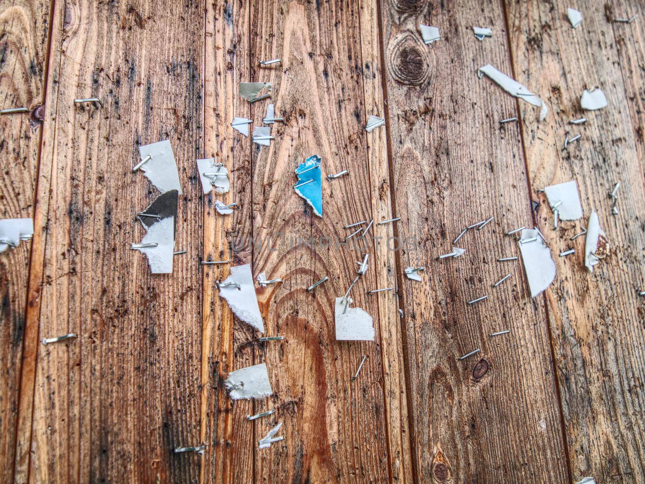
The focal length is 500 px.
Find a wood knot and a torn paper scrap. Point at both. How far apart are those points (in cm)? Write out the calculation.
Wood knot: pixel (409, 61), depth: about 27.5 cm
Torn paper scrap: pixel (537, 262), depth: about 27.1 cm
Gap in the image plane: about 13.1 cm
Depth gap = 27.5 - 27.1 = 0.4 cm
Total distance = sqrt(gap in the image plane^2 + depth gap^2) = sqrt(13.1^2 + 0.4^2) = 13.1 cm
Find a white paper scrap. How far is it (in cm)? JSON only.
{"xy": [513, 88], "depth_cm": 28.3}
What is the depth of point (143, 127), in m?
0.24
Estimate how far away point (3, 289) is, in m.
0.23
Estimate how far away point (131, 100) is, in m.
0.24
